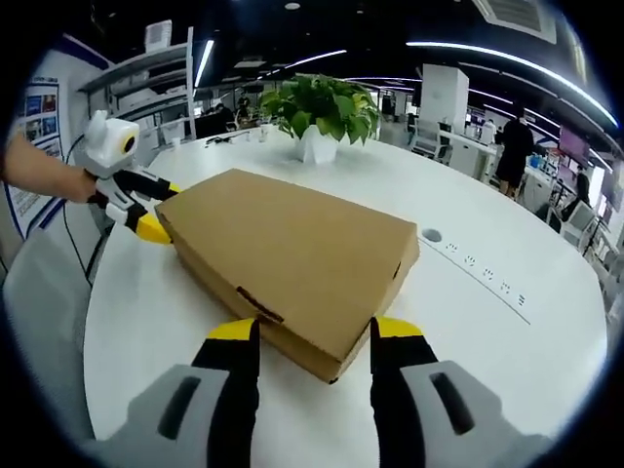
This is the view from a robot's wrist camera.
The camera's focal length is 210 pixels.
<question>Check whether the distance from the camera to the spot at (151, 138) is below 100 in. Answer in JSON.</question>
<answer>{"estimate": true}</answer>
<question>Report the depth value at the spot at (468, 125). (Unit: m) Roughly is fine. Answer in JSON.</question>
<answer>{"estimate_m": 3.65}</answer>
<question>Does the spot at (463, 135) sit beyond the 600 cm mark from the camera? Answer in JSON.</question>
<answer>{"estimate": false}</answer>
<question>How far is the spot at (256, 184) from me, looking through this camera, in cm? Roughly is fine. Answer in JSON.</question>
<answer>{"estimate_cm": 26}</answer>
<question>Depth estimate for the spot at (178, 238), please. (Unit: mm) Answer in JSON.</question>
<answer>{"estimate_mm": 179}</answer>
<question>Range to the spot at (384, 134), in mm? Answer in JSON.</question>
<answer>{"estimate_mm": 4537}</answer>
